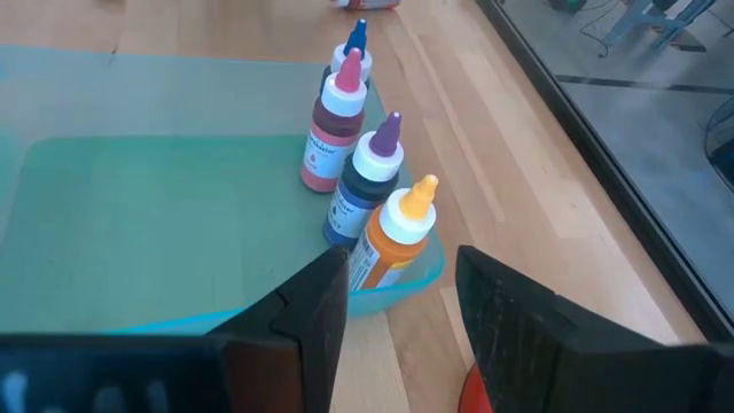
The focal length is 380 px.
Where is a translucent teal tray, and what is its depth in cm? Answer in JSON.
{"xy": [162, 213], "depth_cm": 25.7}
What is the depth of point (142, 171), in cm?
27.1
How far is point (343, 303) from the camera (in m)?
0.094
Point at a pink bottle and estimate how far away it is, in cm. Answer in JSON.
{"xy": [340, 102], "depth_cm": 23.4}
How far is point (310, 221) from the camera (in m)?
0.286
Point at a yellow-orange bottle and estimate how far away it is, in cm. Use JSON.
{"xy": [393, 240], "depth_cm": 19.8}
